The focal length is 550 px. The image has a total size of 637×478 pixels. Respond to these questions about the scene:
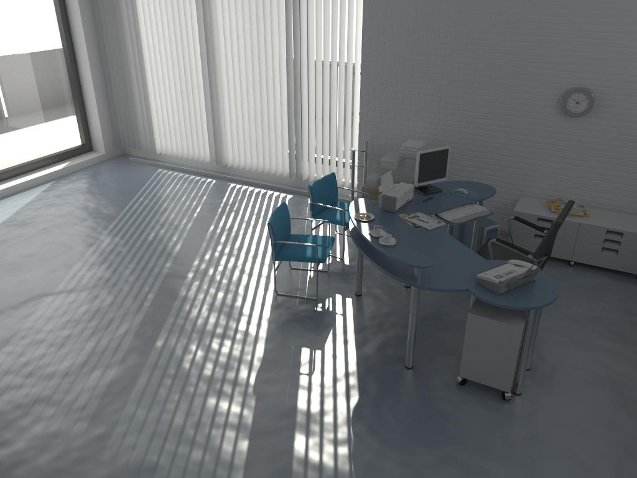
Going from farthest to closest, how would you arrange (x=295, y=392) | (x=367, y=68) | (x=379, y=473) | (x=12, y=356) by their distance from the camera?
(x=367, y=68)
(x=12, y=356)
(x=295, y=392)
(x=379, y=473)

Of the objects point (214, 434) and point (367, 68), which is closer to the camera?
point (214, 434)

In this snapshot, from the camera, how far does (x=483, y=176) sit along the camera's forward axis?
19.7 ft

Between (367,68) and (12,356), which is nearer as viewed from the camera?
(12,356)

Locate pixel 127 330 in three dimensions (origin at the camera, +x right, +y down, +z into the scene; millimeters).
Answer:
(-1561, 751, 4515)

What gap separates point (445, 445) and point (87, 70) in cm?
717

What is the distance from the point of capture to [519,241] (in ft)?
18.5

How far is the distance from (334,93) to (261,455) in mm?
4489

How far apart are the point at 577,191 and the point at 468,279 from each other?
2.58 m

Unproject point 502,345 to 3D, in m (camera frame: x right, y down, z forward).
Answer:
(1.21, 0.70, 3.63)

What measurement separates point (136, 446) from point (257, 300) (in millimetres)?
1774

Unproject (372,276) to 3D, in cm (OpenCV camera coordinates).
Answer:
(52, 36, 530)

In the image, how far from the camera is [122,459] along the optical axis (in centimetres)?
333

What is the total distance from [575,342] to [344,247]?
225 cm

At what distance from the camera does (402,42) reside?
19.2 ft

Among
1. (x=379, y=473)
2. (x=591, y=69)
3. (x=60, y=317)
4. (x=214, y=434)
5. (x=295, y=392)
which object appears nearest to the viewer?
(x=379, y=473)

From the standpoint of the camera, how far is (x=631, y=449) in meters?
3.40

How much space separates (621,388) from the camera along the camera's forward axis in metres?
3.89

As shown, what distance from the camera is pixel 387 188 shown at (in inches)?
193

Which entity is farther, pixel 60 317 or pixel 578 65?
pixel 578 65

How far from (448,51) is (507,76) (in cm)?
65

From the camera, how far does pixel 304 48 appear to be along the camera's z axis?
21.5 feet

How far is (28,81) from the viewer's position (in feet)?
24.5
